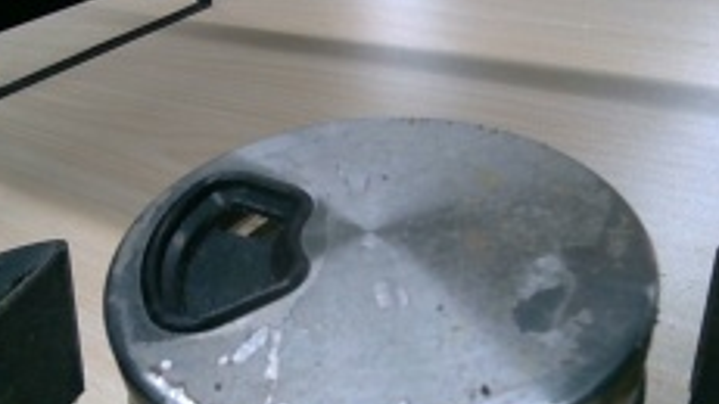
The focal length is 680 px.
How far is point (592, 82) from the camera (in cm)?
34.9
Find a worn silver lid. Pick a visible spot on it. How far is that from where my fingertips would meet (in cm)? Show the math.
Where the fingertips would meet: at (373, 261), depth ~ 11.2 cm
Worn silver lid: at (384, 271), depth ~ 6.4 cm
Forward = object depth - fingertip depth = 6.4 - 11.2 = -4.8 cm
Right of the fingertips ~ -0.3 cm
Down from the fingertips ~ -0.2 cm
Straight-line distance = sqrt(forward**2 + right**2 + down**2) = sqrt((-4.8)**2 + (-0.3)**2 + (-0.2)**2) = 4.8 cm
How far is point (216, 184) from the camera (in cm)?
8.0
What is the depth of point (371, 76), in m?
0.39
